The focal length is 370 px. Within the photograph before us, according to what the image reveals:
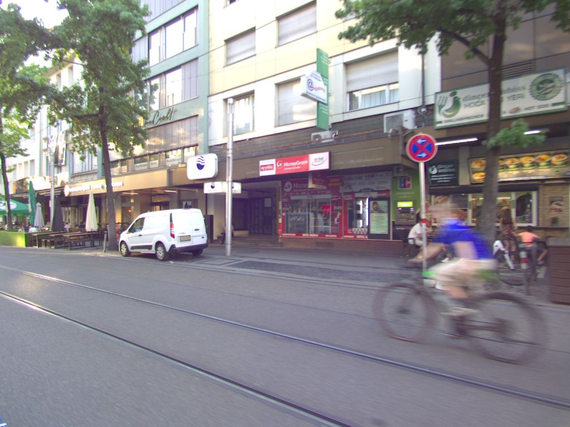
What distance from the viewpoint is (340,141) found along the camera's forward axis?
40.6 feet

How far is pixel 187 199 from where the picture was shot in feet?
66.8

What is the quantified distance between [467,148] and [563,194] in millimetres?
2742

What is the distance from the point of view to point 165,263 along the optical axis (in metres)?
12.6

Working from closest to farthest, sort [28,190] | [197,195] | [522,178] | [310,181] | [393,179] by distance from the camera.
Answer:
[522,178] < [393,179] < [310,181] < [197,195] < [28,190]

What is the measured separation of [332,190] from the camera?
49.0ft

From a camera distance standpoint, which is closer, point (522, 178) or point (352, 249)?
point (522, 178)

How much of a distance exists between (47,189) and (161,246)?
1885cm

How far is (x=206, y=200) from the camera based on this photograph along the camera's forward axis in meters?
19.3

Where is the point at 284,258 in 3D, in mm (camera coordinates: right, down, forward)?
(-45, 1544, 13083)

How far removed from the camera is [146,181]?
18.2m

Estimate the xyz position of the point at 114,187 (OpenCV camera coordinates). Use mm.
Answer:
(-9626, -1420, 20061)

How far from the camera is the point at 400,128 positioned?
12.6 metres

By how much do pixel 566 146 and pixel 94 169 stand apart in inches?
1064

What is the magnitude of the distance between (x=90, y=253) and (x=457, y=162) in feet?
51.5

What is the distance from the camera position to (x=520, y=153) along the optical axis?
424 inches

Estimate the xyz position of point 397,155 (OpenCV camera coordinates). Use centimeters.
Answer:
(327, -165, 1088)

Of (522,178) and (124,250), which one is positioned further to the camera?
(124,250)

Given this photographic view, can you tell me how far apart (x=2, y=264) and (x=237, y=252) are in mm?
8437

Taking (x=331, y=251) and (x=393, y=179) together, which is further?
(x=331, y=251)

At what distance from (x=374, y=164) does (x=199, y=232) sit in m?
6.62

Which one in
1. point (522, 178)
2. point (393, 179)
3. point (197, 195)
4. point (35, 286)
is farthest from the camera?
point (197, 195)

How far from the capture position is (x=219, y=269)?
1115cm
